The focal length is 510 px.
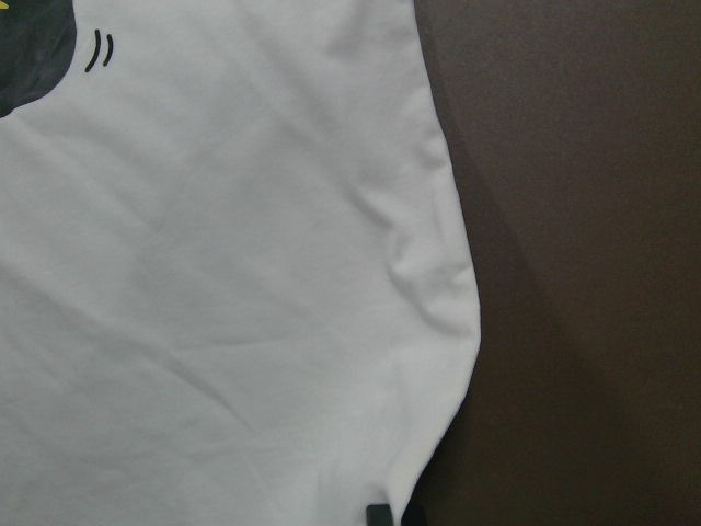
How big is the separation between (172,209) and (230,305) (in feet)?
0.176

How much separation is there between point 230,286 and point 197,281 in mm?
17

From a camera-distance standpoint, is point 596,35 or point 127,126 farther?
point 127,126

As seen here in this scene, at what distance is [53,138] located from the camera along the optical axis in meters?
0.253

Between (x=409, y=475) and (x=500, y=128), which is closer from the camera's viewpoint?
(x=409, y=475)

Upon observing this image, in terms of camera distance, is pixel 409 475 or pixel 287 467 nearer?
pixel 409 475

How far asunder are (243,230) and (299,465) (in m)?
0.110

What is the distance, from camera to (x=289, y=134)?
0.757ft

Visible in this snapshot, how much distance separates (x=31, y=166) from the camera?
0.255m

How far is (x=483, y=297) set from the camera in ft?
0.714

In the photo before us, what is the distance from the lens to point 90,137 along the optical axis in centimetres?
24.9

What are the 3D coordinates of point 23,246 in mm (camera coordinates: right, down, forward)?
(-166, -8, 255)

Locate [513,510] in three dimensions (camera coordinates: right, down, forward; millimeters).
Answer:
(68, 105, 213)

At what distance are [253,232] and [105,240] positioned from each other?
0.249ft

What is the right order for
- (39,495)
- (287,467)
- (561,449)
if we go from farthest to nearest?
(39,495), (287,467), (561,449)

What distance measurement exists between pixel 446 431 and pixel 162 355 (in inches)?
5.36

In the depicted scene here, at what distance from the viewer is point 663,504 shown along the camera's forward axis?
0.666ft

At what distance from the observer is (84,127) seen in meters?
0.250

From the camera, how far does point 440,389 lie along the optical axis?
209 millimetres

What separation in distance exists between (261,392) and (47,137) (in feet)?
0.547

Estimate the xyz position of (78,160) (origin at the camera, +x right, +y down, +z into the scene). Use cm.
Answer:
(-13.5, -5.0, 25.0)

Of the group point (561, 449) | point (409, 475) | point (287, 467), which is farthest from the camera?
point (287, 467)

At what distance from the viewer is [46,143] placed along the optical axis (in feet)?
0.832
